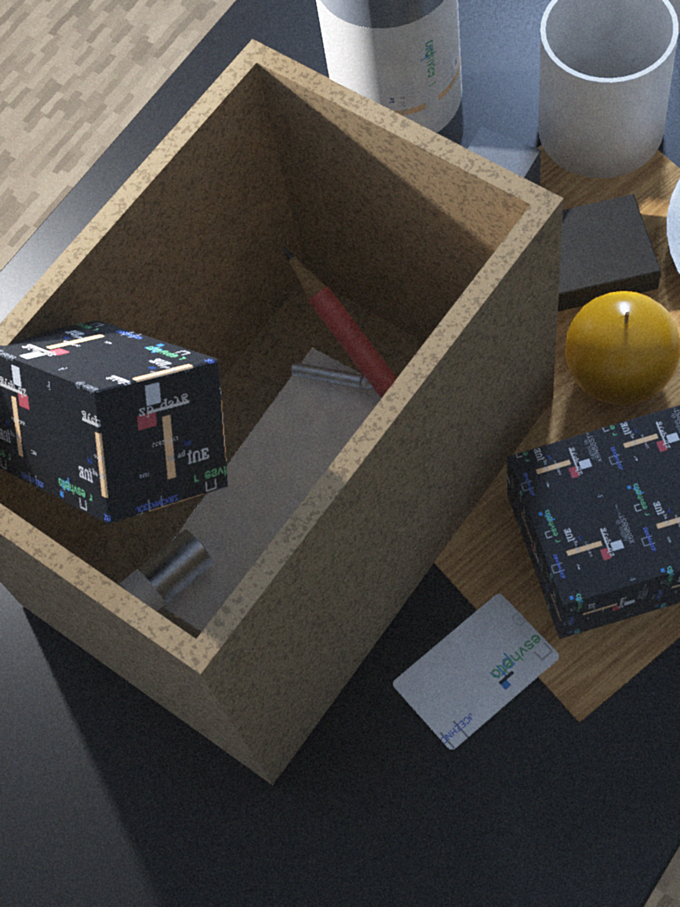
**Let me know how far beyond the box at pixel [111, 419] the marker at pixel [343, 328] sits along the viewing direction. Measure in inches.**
I'd say 8.2 inches.

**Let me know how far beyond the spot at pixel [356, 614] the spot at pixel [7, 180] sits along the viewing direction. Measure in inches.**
I'd say 48.9 inches.

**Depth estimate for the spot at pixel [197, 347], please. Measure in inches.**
Roughly 36.3 inches from the viewpoint.

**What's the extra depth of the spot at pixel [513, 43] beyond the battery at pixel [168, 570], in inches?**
By about 9.1 inches.

